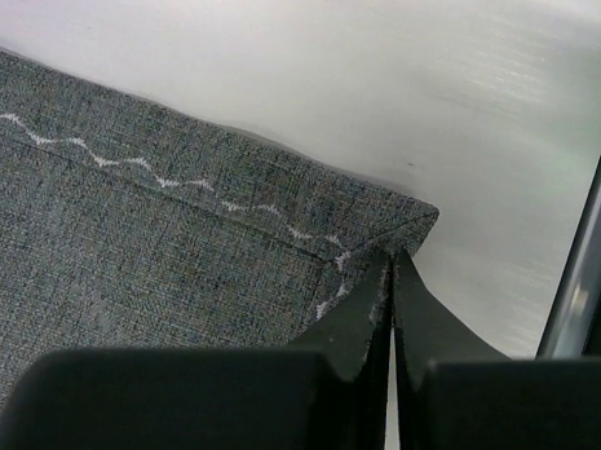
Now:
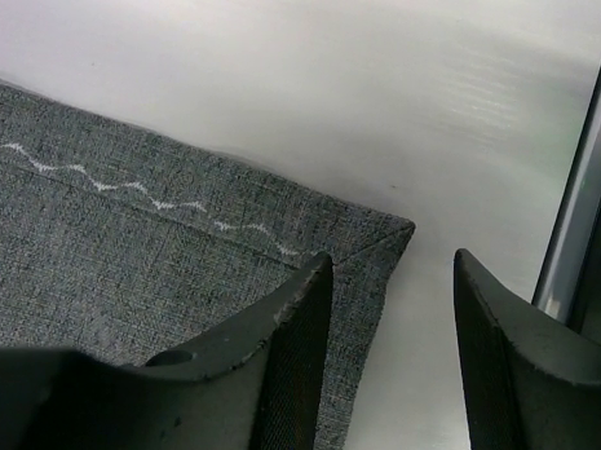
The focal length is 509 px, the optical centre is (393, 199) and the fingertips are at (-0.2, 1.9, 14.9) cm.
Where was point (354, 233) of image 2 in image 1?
[372, 216]
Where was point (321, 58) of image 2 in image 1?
[335, 29]
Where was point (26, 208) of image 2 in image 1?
[23, 184]
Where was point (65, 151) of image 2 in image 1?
[64, 123]
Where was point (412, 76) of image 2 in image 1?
[433, 47]
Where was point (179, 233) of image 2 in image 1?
[184, 213]
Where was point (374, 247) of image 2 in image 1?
[393, 233]
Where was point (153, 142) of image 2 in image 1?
[157, 115]
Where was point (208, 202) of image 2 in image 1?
[216, 180]
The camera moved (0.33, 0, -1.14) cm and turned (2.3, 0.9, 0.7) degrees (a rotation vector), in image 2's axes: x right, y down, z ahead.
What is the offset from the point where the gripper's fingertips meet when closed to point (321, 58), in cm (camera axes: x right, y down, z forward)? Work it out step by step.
Same point in image 1: (335, 29)
Lens distortion: small
Corrected for the turn = (335, 29) rotated by (-2.3, -0.9, -0.7) degrees = (326, 52)
Shift in y = 52 - 58 = -6 px, too small to triangulate
Depth ≈ 17.9 cm
Right of the camera = (x - centre x) · depth / focal length = (321 - 393) · 17.9 / 509 = -2.5 cm
Down from the camera = (y - centre y) · depth / focal length = (58 - 199) · 17.9 / 509 = -5.0 cm
Offset = (right, down, depth) - fingertips = (-2.5, -5.0, 17.9) - (-0.2, 1.9, 14.9) = (-2.3, -6.9, 3.0) cm
Is that point where the fingertips would close? no
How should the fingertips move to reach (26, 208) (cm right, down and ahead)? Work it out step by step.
Same point in image 1: (23, 184)
Lens distortion: small
Corrected for the turn = (23, 184) rotated by (-2.3, -0.9, -0.7) degrees = (11, 209)
Shift in x = 11 - 26 = -15 px
Pixels from centre = 11 - 393 = -382 px
Depth = (focal length · move right - pixels from centre · move ahead) / shift = (509 · 0.33 - (-382) · (-1.14)) / (-15) = (167.97 - 435.48) / (-15) = -267.51 / (-15) = 17.8 cm
Right of the camera ≈ -13.0 cm
Down from the camera ≈ 0.3 cm
Offset = (right, down, depth) - fingertips = (-13.0, 0.3, 17.8) - (-0.2, 1.9, 14.9) = (-12.8, -1.6, 2.9) cm
Is that point where the fingertips would close? no
